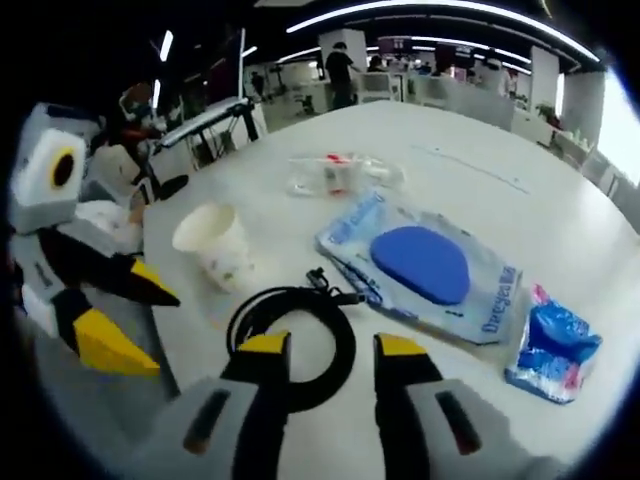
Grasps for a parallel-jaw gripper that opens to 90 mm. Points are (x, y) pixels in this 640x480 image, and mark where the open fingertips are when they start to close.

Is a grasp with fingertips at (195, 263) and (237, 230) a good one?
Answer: No

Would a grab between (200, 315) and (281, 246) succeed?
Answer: No

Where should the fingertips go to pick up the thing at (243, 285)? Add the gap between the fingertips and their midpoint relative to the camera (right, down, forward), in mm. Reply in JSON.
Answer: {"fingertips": [[182, 274], [251, 221]], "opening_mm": 90, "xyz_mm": [-112, 4, 185]}

